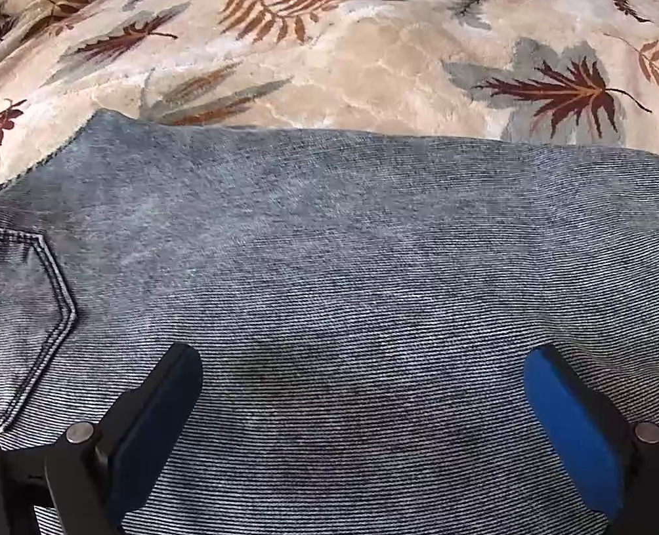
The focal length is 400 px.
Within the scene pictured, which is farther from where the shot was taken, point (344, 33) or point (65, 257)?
point (344, 33)

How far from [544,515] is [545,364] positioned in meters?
0.05

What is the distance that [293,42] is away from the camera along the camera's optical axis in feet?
0.83

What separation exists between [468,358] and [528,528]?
0.193 feet

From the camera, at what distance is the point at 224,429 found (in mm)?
114

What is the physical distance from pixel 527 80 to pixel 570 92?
30 millimetres

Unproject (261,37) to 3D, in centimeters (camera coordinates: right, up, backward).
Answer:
(-5.5, 17.3, -26.7)

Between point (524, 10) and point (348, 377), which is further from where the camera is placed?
point (524, 10)

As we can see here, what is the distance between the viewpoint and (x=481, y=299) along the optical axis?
12.8 centimetres

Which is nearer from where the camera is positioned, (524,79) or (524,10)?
(524,79)

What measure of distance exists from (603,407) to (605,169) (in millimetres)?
134

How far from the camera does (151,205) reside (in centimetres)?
17.2

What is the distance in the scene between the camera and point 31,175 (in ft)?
0.62

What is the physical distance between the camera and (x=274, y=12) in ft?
0.93

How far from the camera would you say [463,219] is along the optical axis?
148 mm

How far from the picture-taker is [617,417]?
0.212ft

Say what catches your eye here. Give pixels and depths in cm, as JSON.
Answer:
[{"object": "leaf-print blanket", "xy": [400, 79], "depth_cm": 21.0}, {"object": "pants", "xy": [334, 282], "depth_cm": 13.7}]

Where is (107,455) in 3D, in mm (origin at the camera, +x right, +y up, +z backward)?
(-44, -38, -64)
